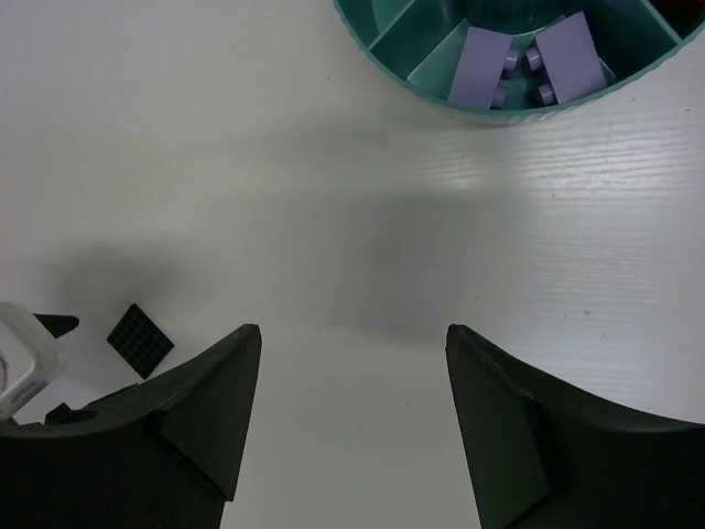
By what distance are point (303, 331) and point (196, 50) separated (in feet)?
0.658

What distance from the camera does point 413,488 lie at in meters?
0.314

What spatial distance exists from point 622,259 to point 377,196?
0.477 feet

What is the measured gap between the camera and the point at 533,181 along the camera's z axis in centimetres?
24.4

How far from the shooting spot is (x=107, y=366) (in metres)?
0.371

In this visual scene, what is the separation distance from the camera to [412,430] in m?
0.303

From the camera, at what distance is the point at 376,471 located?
12.57 inches

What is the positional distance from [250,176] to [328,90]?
0.077 m

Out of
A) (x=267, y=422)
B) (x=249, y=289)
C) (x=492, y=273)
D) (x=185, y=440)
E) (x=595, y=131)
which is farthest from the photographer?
(x=267, y=422)

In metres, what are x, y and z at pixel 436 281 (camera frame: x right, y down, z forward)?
(0.048, 0.007, 0.273)

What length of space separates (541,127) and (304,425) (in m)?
0.259

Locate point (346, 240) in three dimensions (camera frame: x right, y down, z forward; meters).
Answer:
(-0.009, -0.019, 0.283)

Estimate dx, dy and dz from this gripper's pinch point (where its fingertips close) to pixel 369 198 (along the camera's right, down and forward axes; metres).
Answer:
(0.008, -0.066, 0.124)

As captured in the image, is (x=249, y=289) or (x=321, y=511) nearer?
(x=249, y=289)

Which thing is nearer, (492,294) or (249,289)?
(492,294)

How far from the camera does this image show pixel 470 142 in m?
0.248

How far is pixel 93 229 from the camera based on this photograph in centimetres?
34.0

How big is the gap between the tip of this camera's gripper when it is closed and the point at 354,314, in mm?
146

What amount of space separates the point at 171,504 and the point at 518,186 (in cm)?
22.8

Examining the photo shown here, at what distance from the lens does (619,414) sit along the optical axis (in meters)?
0.072

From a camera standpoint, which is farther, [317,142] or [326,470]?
[326,470]

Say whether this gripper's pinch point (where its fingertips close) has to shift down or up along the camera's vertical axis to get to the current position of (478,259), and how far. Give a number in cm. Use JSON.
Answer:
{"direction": "up", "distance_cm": 2.8}

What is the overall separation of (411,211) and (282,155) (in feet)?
0.300

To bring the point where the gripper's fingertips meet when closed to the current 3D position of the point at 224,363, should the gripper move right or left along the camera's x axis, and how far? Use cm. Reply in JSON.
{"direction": "left", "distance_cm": 3.1}

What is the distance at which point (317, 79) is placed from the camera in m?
0.263

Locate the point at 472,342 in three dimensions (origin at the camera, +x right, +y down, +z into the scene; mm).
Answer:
(31, 20, 122)

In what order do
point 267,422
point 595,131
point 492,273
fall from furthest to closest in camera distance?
point 267,422 > point 492,273 > point 595,131
